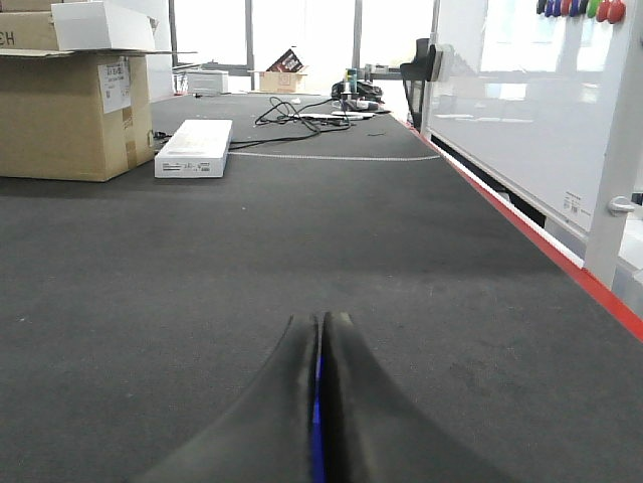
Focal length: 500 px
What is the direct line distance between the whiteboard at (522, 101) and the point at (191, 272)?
approximately 67 cm
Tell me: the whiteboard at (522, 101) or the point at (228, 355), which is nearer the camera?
the point at (228, 355)
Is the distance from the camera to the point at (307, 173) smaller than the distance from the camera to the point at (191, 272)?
no
